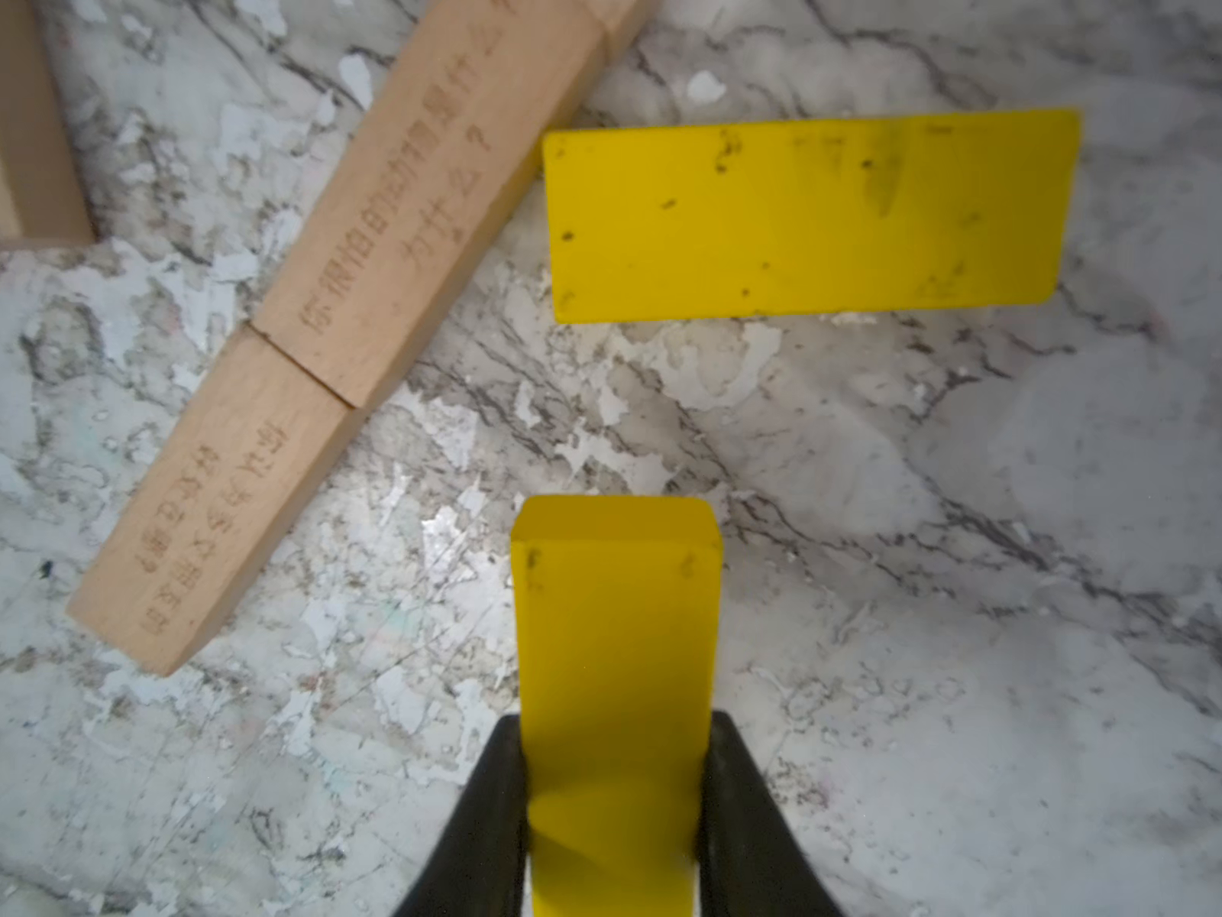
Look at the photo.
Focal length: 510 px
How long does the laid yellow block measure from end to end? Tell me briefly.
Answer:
Somewhere around 91 millimetres.
